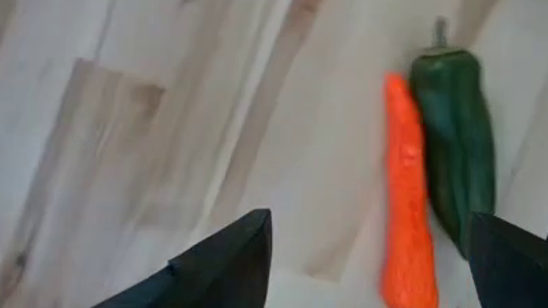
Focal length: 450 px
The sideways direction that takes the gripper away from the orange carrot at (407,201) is left.
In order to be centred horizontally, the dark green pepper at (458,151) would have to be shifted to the left.
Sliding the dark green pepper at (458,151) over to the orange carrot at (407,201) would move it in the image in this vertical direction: down.
